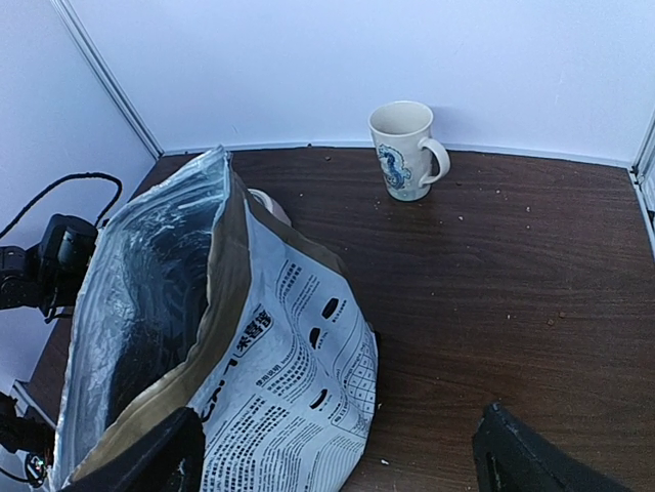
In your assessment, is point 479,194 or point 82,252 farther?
point 479,194

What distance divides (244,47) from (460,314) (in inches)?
23.19

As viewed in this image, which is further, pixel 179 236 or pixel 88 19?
pixel 88 19

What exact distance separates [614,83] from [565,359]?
0.445 metres

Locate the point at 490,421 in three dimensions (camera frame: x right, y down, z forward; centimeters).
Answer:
(4.4, 4.9, 8.1)

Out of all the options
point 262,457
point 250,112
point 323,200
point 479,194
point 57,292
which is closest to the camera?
point 262,457

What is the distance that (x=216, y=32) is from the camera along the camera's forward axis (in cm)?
55.8

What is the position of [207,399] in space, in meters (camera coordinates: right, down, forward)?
(-0.065, 0.081, 0.161)

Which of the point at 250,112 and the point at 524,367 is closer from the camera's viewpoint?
the point at 524,367

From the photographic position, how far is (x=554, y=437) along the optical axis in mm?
295

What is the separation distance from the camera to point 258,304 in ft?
0.605

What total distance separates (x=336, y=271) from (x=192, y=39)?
1.986ft

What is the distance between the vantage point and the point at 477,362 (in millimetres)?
377

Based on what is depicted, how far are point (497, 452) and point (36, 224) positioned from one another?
2.910 feet

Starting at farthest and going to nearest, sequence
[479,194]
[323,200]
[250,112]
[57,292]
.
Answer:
[250,112]
[323,200]
[479,194]
[57,292]

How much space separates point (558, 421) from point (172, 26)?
0.907 m

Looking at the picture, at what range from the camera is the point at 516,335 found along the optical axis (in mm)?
381

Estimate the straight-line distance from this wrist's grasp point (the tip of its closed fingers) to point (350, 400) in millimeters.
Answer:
191

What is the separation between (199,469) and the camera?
0.281 ft

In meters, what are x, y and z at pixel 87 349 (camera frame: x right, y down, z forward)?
(-0.131, 0.056, 0.147)

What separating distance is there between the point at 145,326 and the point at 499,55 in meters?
0.580

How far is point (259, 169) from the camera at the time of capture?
0.702 meters

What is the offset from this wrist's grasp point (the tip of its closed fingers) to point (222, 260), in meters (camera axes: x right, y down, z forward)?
(-0.054, -0.046, 0.069)

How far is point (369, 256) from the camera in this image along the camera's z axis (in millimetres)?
508

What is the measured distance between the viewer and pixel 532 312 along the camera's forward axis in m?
0.392

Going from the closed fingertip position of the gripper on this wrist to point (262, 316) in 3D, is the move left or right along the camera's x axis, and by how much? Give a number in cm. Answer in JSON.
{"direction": "left", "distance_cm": 4.0}

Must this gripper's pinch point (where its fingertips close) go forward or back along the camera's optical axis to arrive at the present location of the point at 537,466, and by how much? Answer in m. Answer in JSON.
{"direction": "back", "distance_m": 0.037}
